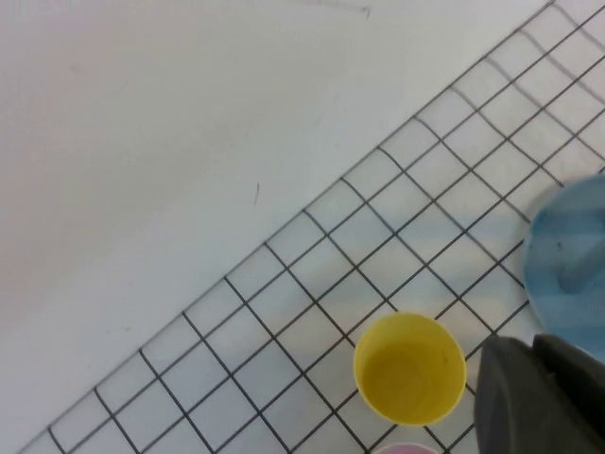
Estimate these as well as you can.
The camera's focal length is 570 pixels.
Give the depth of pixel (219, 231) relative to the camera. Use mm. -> Approximately 493 millimeters
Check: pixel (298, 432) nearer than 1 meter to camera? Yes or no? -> Yes
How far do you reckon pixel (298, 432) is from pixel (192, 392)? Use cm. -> Approximately 9.9 centimeters
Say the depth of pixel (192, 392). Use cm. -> Approximately 50.7 centimeters
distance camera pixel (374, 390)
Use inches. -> Approximately 19.7 inches
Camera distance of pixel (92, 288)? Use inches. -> Approximately 16.5 inches
